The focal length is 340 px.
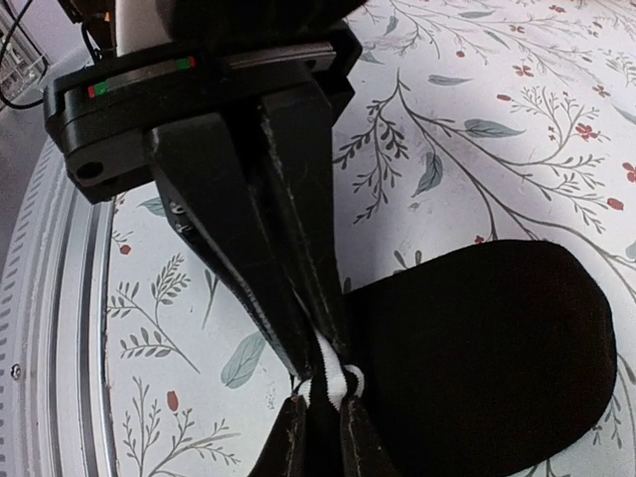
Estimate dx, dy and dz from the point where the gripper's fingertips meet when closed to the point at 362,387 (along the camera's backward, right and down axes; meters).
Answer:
(0.000, 0.011, -0.008)

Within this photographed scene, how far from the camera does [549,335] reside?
0.308ft

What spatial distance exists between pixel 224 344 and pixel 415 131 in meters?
0.131

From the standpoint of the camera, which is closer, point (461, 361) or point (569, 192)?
point (461, 361)

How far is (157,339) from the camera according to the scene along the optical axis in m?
0.132

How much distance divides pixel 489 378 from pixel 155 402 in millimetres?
127

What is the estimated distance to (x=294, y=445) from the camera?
0.215 feet

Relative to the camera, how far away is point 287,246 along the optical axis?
9.6 centimetres

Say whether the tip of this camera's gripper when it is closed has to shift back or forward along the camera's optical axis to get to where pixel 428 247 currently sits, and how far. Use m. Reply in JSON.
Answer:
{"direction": "forward", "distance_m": 0.033}

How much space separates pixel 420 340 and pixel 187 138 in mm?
92

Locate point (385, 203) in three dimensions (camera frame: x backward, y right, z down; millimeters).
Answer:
(-141, 28, -14)

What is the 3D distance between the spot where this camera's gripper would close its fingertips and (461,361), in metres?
0.046

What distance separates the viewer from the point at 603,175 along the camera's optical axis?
0.121 meters

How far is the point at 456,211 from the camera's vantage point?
0.131 meters

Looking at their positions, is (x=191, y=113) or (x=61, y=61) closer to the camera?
(x=191, y=113)

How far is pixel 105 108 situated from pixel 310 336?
83 millimetres

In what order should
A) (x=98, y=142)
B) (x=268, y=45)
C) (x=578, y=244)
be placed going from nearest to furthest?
1. (x=98, y=142)
2. (x=268, y=45)
3. (x=578, y=244)

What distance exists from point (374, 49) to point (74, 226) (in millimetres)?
234

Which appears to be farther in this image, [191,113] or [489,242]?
[489,242]

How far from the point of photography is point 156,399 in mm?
118

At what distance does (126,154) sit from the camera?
0.077 metres

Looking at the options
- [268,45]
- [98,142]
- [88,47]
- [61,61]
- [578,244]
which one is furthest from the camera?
[61,61]

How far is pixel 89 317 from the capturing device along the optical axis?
5.75 inches

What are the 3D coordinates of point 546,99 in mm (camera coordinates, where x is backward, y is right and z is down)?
(-151, 128, -77)

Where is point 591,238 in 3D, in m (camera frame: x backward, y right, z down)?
(-0.110, 0.113, 0.001)

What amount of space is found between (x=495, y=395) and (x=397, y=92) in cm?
15.6

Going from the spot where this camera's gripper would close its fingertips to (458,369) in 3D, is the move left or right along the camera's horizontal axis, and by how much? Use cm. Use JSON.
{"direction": "right", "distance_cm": 4.3}
